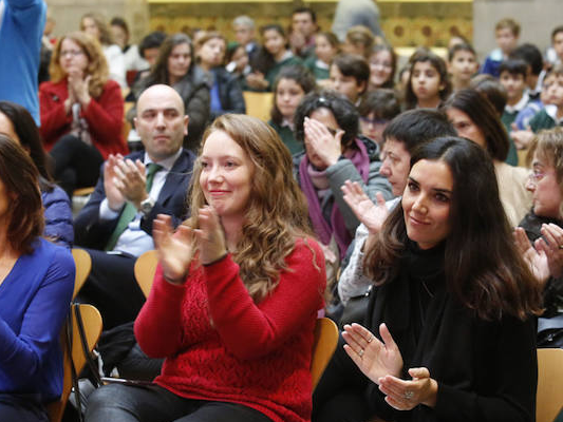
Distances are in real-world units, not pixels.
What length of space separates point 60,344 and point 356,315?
0.89 meters

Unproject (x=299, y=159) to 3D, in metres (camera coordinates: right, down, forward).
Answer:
(0.08, -0.22, 4.86)

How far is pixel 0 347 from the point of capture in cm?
286

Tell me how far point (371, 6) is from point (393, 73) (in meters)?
3.78

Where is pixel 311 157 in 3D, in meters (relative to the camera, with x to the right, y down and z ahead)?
(0.11, -0.21, 4.46)

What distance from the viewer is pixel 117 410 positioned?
2834 mm

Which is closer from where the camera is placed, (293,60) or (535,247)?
(535,247)

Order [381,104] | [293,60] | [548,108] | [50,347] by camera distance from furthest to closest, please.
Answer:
[293,60], [548,108], [381,104], [50,347]

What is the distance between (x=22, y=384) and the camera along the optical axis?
9.90 ft

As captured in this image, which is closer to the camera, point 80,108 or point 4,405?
point 4,405

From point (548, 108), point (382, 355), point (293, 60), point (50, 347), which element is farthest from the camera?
point (293, 60)

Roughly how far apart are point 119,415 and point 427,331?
0.79 m

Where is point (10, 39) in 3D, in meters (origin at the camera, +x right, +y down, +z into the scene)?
(-1.21, -0.77, 5.11)

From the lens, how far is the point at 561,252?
10.8 ft

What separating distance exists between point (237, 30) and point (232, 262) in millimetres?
9566

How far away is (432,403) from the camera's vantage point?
2.50 m

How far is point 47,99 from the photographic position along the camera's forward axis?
6.99 m

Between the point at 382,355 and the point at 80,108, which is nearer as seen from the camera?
the point at 382,355

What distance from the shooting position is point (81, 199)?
6.29 metres

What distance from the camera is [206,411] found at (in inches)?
114

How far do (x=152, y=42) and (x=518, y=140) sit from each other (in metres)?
4.44

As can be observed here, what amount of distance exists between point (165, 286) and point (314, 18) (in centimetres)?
945

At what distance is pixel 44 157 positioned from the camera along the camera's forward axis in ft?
14.5
